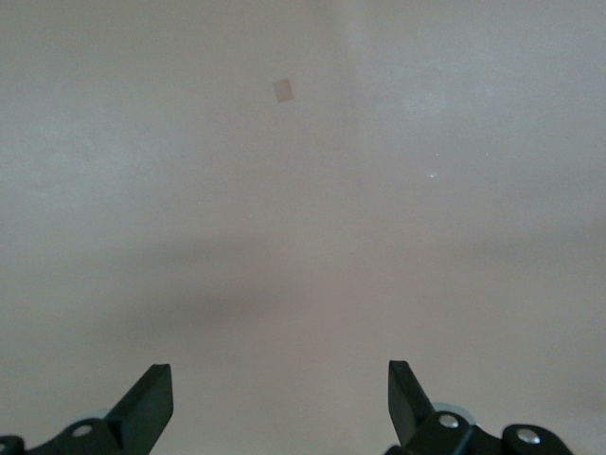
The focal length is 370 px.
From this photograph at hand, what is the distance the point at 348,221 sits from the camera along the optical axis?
0.55m

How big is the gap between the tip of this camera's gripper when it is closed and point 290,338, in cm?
43.6

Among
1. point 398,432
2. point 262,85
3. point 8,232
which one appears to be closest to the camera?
point 398,432

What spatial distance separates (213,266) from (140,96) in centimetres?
26.9

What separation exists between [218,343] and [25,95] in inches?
18.30

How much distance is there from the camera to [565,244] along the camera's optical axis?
55.0 centimetres

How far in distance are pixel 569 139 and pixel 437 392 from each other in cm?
43.5

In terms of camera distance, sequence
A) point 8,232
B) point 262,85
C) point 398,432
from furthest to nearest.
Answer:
point 8,232
point 262,85
point 398,432

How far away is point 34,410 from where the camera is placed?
2.023 ft

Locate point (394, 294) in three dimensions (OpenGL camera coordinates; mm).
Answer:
(137, -97, -569)

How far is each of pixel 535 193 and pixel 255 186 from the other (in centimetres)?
41.4

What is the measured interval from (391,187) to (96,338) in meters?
0.53

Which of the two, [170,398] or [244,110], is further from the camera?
[244,110]

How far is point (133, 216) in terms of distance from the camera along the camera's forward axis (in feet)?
1.82

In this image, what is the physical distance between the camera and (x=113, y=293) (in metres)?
0.58

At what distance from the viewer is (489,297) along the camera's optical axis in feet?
1.86

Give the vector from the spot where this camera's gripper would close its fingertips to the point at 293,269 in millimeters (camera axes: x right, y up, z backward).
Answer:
(-9, 4, -401)

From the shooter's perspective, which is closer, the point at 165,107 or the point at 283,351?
the point at 165,107

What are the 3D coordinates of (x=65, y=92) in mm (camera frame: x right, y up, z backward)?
(-346, 200, -524)

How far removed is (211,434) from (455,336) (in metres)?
0.44

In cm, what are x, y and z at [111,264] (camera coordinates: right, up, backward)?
(-30.4, -5.2, -56.9)

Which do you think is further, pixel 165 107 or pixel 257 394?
pixel 257 394

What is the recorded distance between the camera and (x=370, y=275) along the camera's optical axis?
565mm

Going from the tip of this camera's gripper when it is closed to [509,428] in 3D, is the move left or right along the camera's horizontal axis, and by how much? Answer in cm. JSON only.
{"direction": "right", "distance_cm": 6.6}

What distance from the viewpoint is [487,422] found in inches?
23.85

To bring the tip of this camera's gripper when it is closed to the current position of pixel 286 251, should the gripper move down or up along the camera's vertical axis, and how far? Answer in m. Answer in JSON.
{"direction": "up", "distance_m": 0.032}

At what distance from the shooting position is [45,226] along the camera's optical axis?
0.56 m
